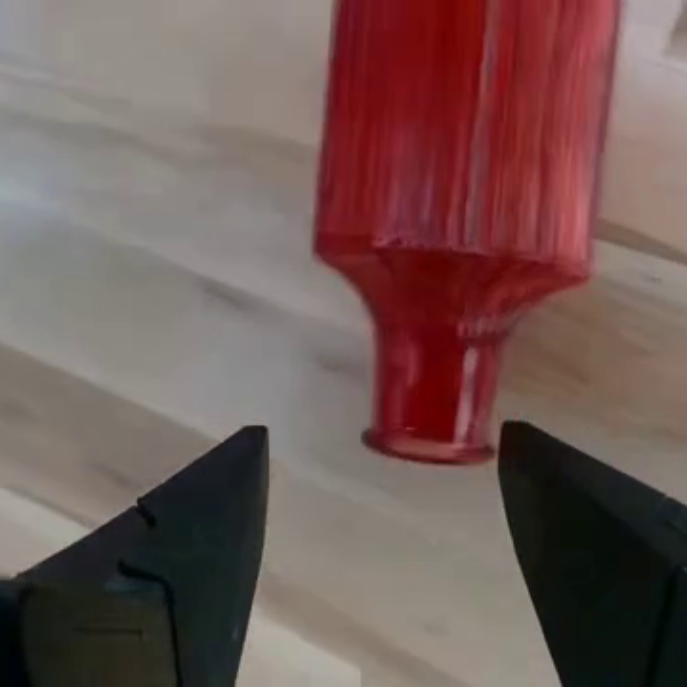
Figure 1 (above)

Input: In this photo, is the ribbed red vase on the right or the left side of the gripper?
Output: Right.
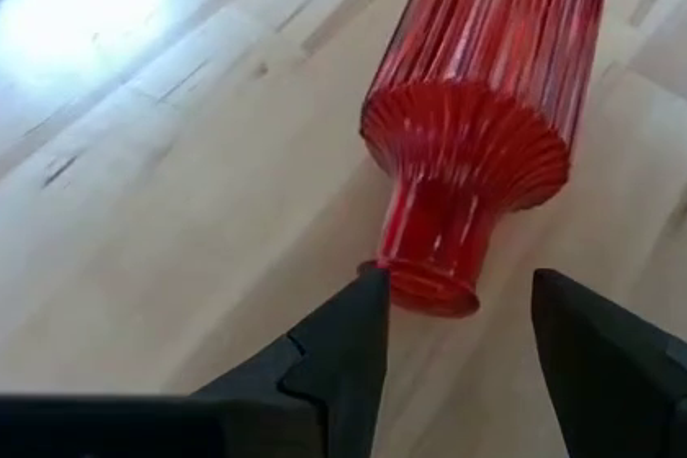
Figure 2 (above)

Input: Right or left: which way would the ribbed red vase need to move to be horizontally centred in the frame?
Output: Left.
